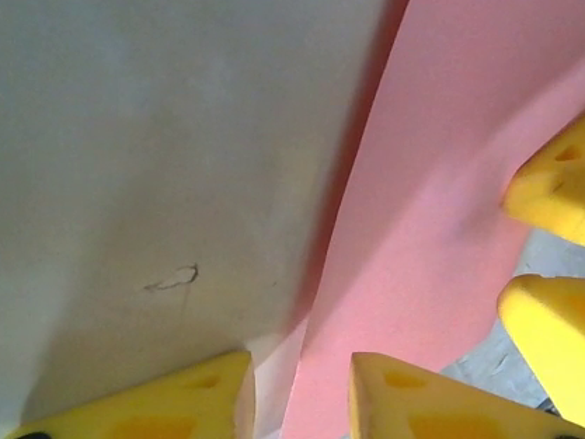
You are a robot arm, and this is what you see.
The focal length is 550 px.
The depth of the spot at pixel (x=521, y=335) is 12 cm.
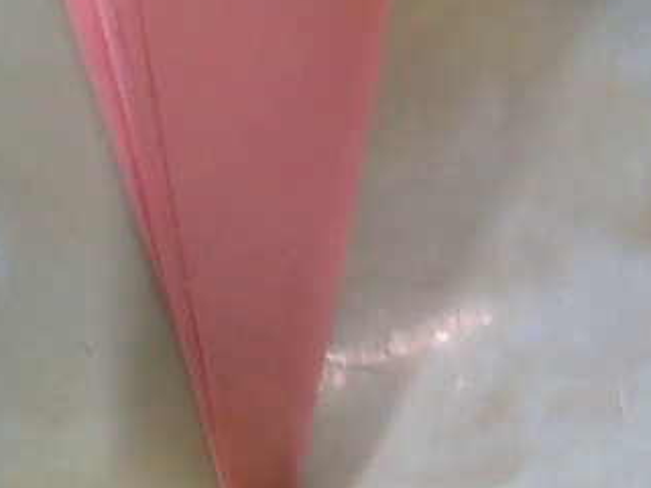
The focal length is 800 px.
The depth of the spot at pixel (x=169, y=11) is 8 cm.
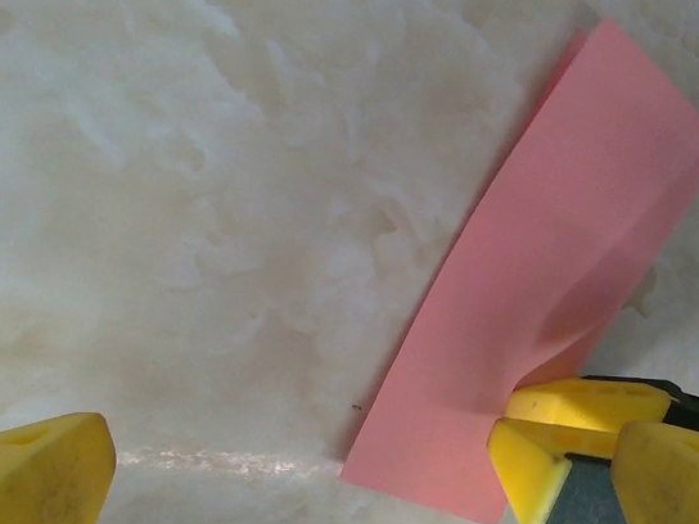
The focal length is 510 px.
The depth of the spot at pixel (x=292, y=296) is 17 cm.
